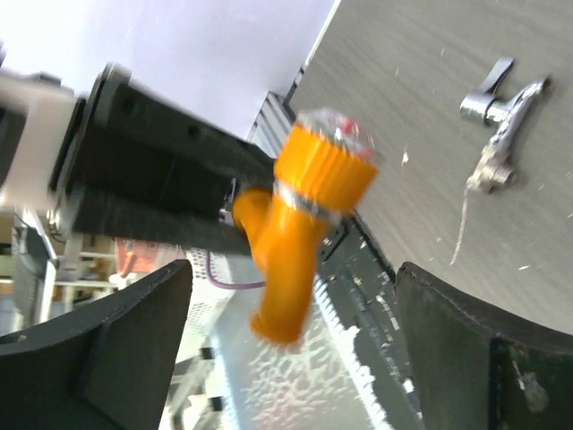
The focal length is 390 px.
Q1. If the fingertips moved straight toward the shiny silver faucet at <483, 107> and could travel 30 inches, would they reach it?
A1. Yes.

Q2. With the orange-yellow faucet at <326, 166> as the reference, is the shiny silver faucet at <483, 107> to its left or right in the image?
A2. Right.

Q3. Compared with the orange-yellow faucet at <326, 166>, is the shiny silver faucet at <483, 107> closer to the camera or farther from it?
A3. Farther.

